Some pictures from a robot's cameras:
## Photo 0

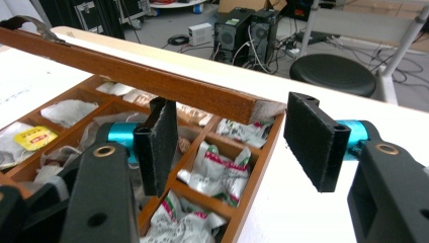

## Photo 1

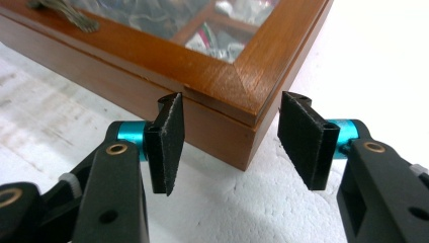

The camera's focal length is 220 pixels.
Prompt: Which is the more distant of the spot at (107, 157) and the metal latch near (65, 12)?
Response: the metal latch near (65, 12)

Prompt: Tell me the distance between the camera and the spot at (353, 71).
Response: 18.2 centimetres

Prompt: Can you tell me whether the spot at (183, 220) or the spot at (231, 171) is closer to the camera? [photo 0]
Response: the spot at (183, 220)

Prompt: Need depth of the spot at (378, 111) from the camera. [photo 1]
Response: 15.9 centimetres

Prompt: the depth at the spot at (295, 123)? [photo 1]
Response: 9.2 centimetres

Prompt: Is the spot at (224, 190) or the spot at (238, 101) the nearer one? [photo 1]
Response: the spot at (238, 101)

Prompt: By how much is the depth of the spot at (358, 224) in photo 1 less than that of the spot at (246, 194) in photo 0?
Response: 10.5 centimetres

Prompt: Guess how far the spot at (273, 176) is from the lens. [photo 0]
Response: 24.5 centimetres

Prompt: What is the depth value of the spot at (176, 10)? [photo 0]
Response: 290.7 centimetres

